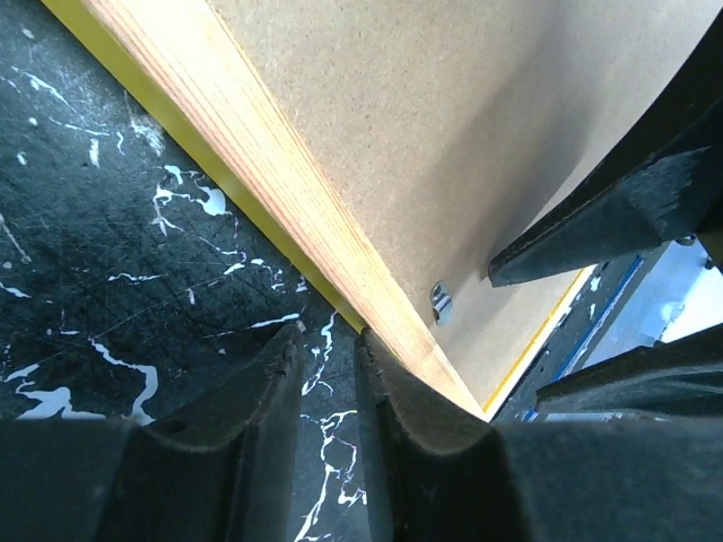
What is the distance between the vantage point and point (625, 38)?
0.657 feet

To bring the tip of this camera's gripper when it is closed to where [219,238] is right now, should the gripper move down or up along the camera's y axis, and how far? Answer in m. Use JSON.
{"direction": "up", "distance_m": 0.027}

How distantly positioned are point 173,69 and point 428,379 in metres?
0.150

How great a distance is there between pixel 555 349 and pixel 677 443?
0.391m

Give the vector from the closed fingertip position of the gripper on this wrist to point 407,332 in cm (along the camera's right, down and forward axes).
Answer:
(2.7, 0.2, 2.3)

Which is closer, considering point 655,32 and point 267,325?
point 267,325

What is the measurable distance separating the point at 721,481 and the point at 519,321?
21.9cm

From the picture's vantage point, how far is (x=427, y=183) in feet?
0.482

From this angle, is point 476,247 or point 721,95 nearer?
point 721,95

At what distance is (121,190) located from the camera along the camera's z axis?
9.3 cm

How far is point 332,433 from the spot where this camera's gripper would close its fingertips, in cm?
6.4

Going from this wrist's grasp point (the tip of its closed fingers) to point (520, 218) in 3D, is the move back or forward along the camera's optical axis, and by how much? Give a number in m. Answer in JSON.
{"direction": "forward", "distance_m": 0.050}

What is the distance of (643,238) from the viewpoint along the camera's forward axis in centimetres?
18.0

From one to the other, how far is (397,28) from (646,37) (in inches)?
6.15

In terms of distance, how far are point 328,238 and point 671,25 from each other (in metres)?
0.209

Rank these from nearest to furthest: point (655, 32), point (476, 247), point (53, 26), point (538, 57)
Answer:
point (53, 26)
point (538, 57)
point (476, 247)
point (655, 32)

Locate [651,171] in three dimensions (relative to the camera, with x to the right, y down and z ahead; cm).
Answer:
(8.7, -3.0, 15.1)

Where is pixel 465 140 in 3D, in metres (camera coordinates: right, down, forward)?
(0.032, -0.040, 0.152)

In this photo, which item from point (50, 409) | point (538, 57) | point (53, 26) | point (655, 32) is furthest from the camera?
point (655, 32)

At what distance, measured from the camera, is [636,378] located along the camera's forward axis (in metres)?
0.140

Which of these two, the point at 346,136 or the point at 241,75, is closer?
the point at 241,75

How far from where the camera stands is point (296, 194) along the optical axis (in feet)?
0.373

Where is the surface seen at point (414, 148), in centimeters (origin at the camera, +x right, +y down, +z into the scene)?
(1.4, -3.4, 13.7)

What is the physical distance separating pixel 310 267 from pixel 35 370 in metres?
0.070

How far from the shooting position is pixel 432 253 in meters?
0.164

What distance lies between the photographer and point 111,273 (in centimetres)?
9.8

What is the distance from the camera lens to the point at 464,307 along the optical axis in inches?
7.75
